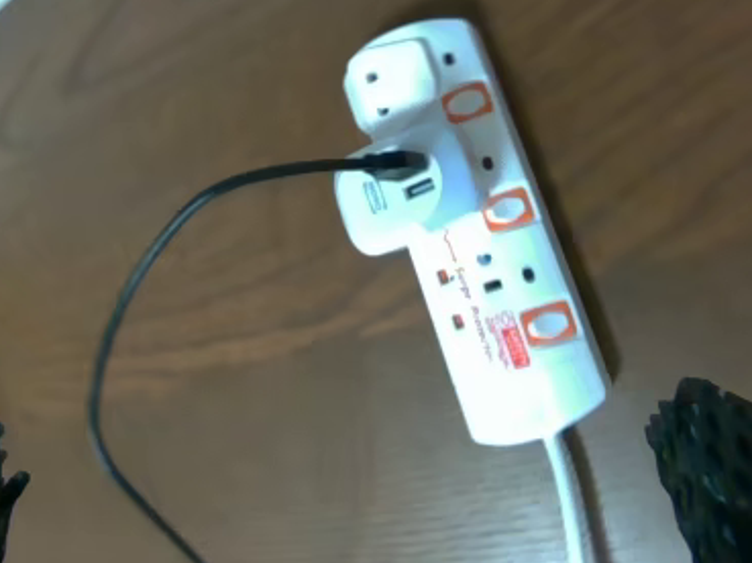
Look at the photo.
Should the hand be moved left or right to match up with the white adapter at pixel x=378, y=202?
right
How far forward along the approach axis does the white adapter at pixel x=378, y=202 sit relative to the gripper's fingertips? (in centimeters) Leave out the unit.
20.7
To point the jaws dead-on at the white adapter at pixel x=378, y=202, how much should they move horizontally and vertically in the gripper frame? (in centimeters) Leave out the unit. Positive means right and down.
(3.1, 5.0)
